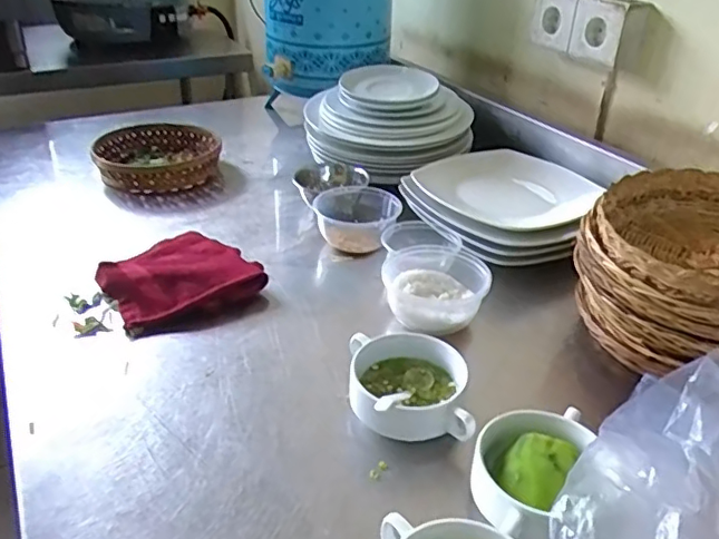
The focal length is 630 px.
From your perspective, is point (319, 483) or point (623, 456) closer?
point (623, 456)

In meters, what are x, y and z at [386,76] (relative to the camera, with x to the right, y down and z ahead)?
(0.044, -0.317, 1.029)

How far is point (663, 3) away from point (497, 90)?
36.0 cm

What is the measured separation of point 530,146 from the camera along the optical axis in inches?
40.81

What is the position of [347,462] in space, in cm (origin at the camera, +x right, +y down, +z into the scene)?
(-1.0, 16.3, 52.7)

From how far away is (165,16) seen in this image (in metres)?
2.111

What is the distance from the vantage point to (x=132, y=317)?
0.685 meters

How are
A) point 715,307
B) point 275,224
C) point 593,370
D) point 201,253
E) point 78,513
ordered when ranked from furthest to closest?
point 275,224 → point 201,253 → point 593,370 → point 715,307 → point 78,513

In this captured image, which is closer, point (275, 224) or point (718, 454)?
point (718, 454)

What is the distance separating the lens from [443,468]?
21.43 inches

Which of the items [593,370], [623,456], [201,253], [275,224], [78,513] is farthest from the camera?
[275,224]

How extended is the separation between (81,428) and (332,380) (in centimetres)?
22.8

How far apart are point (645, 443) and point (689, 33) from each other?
2.023 feet

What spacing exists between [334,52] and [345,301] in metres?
0.632

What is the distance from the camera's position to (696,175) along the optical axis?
2.261 ft

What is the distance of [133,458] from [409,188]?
0.537m

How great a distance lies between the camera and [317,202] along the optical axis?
850mm

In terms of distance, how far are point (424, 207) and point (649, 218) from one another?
1.035 feet

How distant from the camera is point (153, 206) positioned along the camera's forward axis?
3.271 feet

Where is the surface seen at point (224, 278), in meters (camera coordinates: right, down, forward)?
(-0.155, 0.011, 0.722)

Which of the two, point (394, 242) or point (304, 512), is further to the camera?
point (394, 242)

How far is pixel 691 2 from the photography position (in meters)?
0.810

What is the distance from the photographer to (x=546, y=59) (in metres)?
1.009
